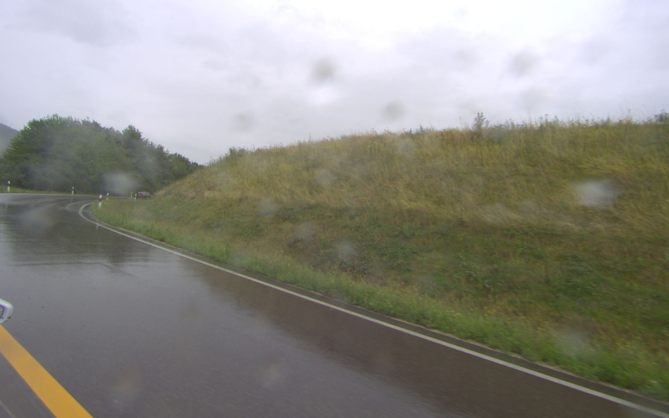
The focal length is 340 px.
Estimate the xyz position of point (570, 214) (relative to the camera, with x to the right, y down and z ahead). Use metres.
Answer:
(6.67, -0.11, 9.77)

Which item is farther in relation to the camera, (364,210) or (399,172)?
(399,172)

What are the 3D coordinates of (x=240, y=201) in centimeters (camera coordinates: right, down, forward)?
(-506, -84, 1814)

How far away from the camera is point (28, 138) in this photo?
163 feet

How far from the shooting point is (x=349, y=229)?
12208 mm

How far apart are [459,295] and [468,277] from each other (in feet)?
2.30

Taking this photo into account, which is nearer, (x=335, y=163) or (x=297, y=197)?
(x=297, y=197)

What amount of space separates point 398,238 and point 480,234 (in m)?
2.43

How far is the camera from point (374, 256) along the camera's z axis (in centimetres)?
1048

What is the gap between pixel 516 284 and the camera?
8.19m

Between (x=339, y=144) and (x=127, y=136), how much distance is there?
7127 centimetres

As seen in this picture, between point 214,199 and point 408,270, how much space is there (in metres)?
14.6

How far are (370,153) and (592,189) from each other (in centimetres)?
939

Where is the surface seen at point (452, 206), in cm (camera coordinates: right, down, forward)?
(391, -39, 1157)

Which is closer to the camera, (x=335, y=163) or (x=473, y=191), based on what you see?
(x=473, y=191)

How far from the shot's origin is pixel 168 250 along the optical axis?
1003 cm

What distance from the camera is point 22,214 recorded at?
22.2 meters

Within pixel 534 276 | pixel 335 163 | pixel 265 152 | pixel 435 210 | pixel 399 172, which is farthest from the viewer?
pixel 265 152

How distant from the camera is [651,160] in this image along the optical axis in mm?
10786

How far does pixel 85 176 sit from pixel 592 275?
221 ft

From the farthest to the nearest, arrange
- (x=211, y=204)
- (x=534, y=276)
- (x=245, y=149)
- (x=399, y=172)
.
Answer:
(x=245, y=149)
(x=211, y=204)
(x=399, y=172)
(x=534, y=276)

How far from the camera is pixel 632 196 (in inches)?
384

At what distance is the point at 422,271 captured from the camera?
9.40 m
